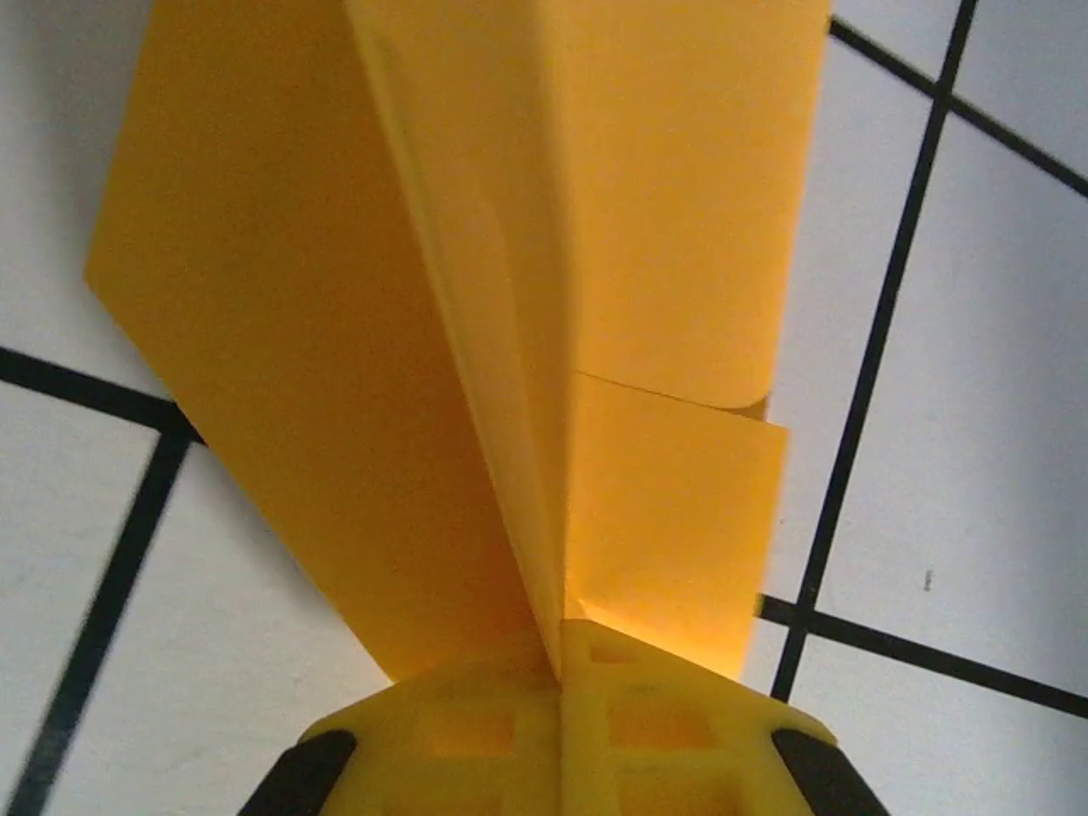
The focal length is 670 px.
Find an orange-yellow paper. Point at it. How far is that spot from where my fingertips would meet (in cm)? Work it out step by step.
Where the fingertips would meet: pixel (558, 663), depth ≈ 9.3 cm
Orange-yellow paper: pixel (531, 264), depth ≈ 9.8 cm
Ahead = object depth - fingertip depth = 9.8 - 9.3 = 0.5 cm
Right of the fingertips ≈ -0.4 cm
Down from the fingertips ≈ -5.6 cm
Distance = √(ahead² + right² + down²) = √(0.5² + (-0.4)² + (-5.6)²) = 5.6 cm
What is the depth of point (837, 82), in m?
0.117
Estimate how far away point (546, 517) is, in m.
0.097
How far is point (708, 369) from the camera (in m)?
0.107
